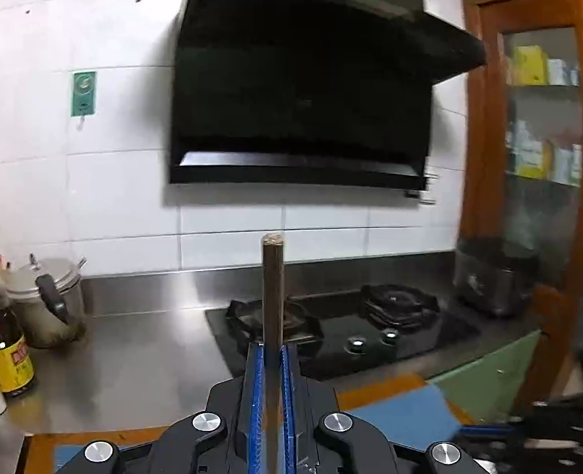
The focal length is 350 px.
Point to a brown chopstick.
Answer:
(272, 318)

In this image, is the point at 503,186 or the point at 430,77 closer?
the point at 430,77

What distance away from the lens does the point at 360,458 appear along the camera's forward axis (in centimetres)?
6.4

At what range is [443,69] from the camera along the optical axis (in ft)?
3.273

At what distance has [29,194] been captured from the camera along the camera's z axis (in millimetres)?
783

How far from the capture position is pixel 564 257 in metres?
1.022

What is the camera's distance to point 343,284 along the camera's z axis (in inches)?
48.33

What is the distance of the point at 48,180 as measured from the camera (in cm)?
80.2

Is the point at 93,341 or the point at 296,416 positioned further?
the point at 93,341

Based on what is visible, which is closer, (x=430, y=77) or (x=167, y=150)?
(x=167, y=150)

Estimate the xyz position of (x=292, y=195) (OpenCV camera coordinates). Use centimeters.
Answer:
(0.2, -13.3, 111.1)

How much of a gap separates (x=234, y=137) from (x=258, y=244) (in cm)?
34.9

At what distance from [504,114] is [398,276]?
0.841 metres

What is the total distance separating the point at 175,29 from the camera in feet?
2.800

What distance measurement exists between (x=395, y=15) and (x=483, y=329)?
3.092ft

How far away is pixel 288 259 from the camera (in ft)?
3.789

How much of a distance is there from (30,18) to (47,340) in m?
0.926

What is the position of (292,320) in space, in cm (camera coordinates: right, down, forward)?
(0.4, 21.4, 88.2)

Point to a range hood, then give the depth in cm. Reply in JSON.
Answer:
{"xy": [305, 85], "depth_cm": 95.3}
